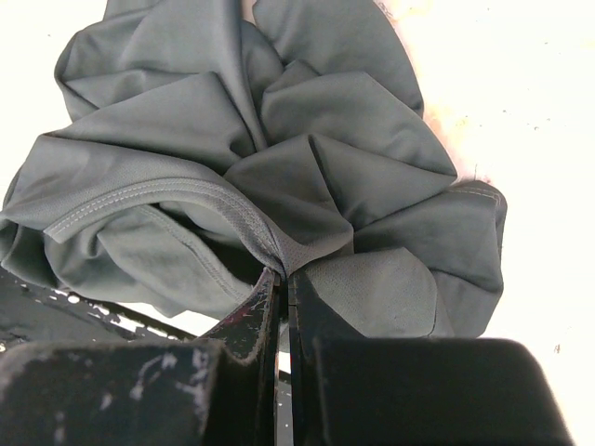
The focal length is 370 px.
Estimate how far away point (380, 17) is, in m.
0.217
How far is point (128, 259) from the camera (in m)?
0.233
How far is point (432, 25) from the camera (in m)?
0.232
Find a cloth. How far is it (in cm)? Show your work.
Pixel: (232, 148)
Edge pixels: (29, 155), (455, 171)
Size in pixels = √((455 − 29)² + (171 − 155)²) = 426 px
Actual size ≈ 26.1 cm
Distance from the camera = focal length × actual size ÷ size in pixels = 370 × 26.1 ÷ 426 = 22.7 cm
